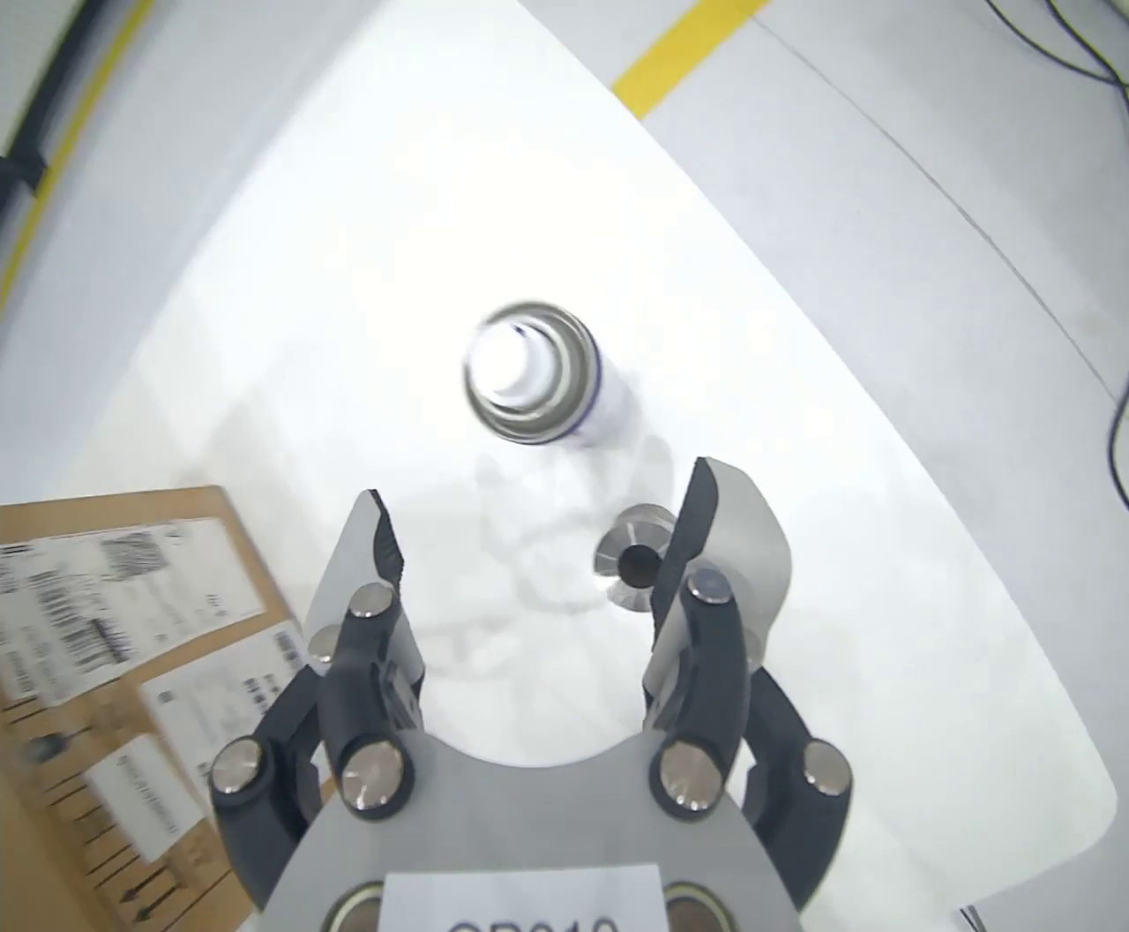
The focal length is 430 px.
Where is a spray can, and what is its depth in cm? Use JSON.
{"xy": [534, 384], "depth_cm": 12.1}
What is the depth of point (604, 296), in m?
0.216
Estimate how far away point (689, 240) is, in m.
0.202
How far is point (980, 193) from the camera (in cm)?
63.8
